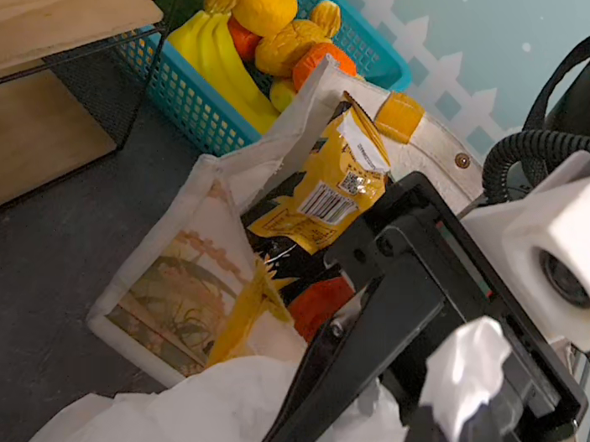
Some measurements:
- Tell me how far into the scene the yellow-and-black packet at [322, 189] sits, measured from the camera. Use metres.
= 0.417
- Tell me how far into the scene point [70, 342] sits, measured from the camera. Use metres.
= 0.499
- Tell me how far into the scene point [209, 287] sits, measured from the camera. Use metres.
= 0.412
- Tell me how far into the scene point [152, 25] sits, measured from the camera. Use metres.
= 0.458
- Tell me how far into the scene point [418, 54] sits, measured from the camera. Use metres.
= 0.692
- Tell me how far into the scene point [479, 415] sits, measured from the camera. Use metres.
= 0.089
